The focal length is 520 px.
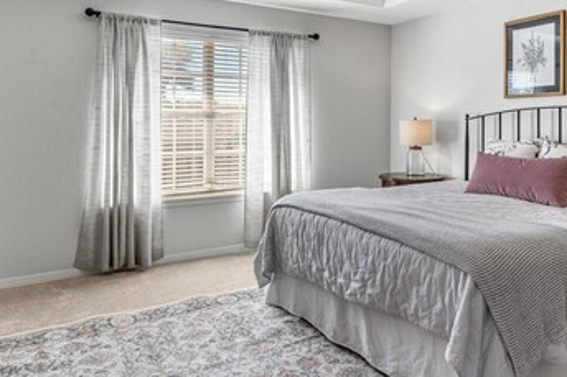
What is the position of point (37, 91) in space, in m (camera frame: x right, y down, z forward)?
(-1.84, -0.75, 4.14)

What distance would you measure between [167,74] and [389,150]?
2.53 m

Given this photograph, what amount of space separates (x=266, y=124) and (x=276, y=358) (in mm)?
2582

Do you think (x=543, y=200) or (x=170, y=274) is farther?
(x=170, y=274)

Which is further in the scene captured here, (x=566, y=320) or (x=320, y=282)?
(x=320, y=282)

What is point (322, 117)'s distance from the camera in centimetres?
531

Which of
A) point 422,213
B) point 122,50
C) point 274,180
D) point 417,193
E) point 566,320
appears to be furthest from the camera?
point 274,180

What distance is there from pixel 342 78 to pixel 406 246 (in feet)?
10.9

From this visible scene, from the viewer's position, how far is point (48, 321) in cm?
349

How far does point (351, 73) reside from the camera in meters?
5.39

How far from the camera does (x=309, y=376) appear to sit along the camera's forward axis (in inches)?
104

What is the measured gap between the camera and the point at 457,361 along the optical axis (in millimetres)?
1948

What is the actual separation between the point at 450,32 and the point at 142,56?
9.18 feet

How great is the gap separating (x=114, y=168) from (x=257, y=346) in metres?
2.09

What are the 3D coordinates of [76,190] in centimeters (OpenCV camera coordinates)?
(-160, -1, 435)

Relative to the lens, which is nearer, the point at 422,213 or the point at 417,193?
the point at 422,213

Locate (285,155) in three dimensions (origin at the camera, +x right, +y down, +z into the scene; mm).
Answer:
(37, -331, 5068)

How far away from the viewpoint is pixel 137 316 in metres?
3.48

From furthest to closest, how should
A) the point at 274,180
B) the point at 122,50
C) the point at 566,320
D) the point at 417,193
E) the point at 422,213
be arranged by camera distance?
the point at 274,180 > the point at 122,50 > the point at 417,193 > the point at 422,213 > the point at 566,320

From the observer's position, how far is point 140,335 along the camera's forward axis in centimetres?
322

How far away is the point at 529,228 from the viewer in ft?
7.38

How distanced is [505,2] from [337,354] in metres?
3.18

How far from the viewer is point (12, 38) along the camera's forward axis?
4017mm
